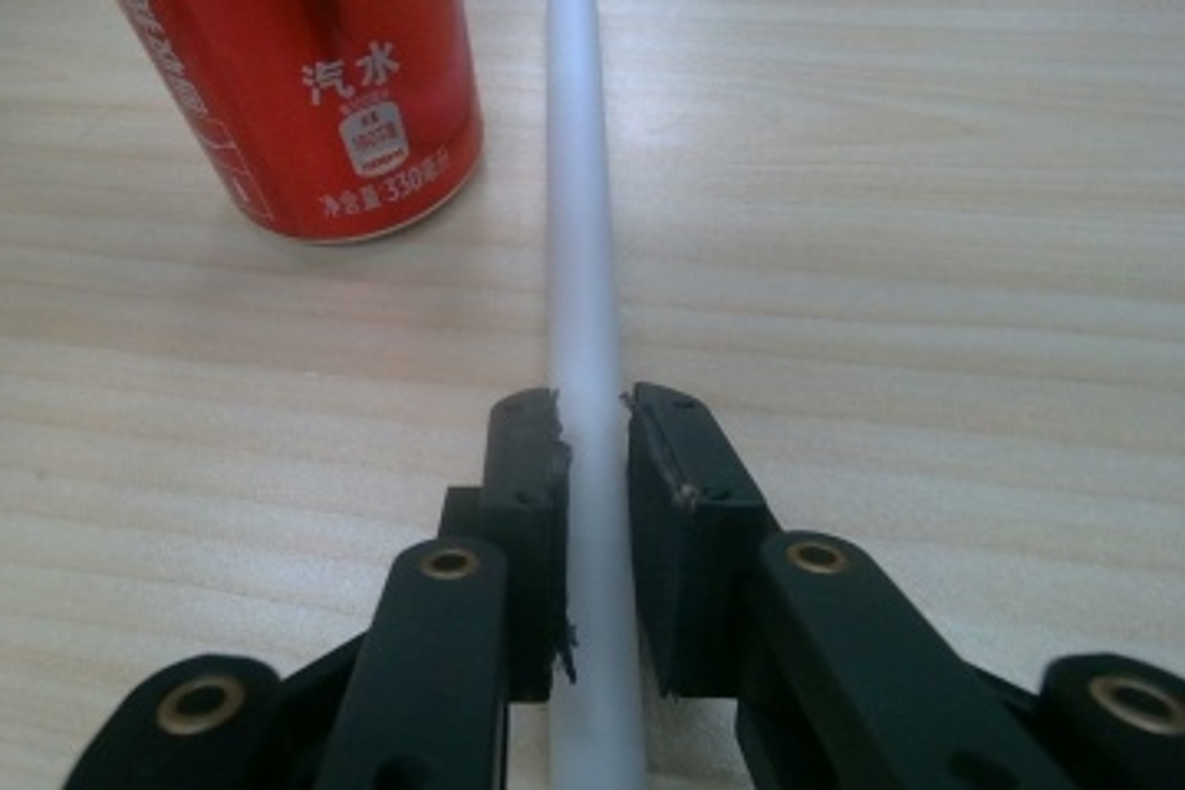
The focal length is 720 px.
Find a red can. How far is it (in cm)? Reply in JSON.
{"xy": [320, 87], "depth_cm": 11.2}
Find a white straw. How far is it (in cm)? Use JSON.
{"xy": [597, 712], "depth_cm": 7.9}
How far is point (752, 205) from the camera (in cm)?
14.4
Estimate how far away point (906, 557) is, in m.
0.107
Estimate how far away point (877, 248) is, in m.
0.136
